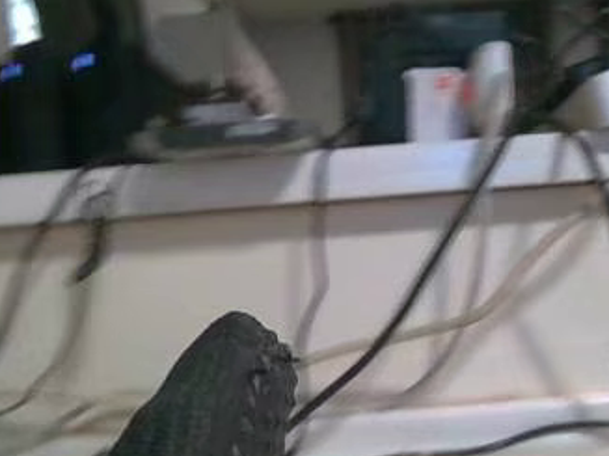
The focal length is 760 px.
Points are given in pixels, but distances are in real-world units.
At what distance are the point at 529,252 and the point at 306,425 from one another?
0.728ft

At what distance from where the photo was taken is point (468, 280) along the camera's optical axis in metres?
0.573

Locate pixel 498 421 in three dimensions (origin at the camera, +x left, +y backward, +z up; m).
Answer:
(-0.152, -0.564, -0.153)

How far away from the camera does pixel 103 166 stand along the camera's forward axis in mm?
577

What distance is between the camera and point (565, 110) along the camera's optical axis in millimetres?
553

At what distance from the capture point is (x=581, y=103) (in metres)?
0.538

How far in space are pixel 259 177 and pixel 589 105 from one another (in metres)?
0.246

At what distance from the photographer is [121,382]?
592mm

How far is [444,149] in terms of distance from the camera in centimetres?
54.3

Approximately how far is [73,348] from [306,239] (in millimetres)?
202

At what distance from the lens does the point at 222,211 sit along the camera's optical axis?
1.907 ft

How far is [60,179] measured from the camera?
0.581 m

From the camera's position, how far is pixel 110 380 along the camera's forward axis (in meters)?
0.593

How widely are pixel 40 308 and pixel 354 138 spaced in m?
0.282

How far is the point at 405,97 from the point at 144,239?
236mm

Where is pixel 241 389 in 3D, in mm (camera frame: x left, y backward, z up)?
(7, -83, -18)

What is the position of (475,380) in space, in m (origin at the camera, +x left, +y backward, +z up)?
(-0.136, -0.578, -0.122)

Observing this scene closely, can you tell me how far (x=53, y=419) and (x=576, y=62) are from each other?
0.494 m
